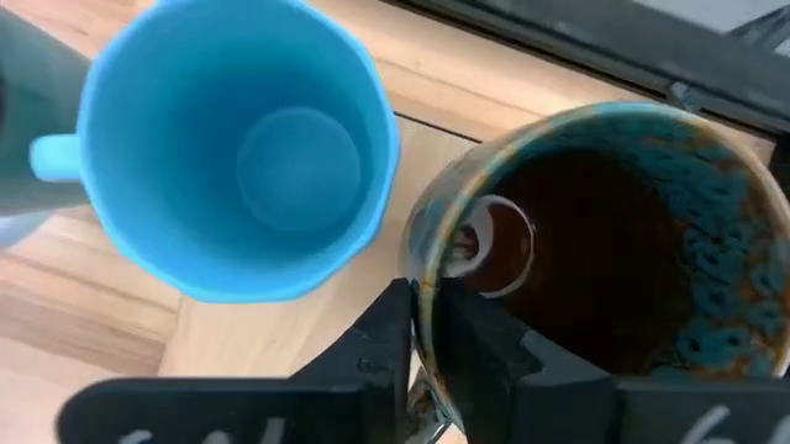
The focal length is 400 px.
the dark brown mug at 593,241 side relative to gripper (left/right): right
